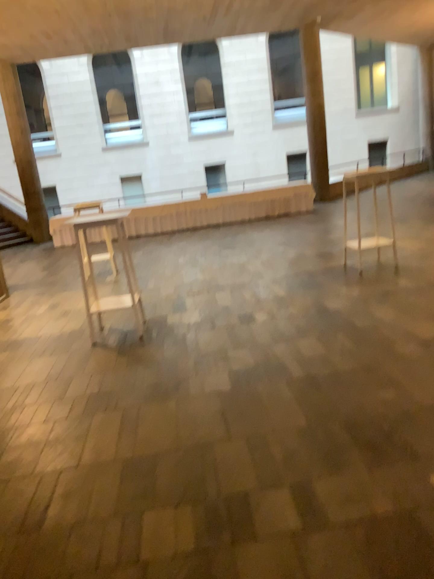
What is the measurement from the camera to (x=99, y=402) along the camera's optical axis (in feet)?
11.1

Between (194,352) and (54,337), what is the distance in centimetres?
173

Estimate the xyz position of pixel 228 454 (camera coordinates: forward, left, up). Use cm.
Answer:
(259, -7, -93)

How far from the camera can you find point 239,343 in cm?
413

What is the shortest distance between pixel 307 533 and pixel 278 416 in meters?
0.95

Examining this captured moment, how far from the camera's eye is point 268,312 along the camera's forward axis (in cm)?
484

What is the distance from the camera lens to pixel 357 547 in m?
1.90

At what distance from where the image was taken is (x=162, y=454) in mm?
2666

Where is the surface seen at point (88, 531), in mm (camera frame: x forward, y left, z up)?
(2156, 575, -1116)

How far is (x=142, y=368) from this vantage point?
3900 mm

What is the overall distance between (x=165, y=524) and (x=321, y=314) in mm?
2835

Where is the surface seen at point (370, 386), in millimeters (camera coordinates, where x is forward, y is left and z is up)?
(3105, -1002, -671)

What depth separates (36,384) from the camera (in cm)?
384

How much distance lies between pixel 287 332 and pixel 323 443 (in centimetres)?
172

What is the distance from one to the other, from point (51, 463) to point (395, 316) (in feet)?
10.0

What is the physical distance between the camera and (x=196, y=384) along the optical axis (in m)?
3.48

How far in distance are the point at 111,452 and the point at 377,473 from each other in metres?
1.45

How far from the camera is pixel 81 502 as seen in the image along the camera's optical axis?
236cm

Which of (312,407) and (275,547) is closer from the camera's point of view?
(275,547)
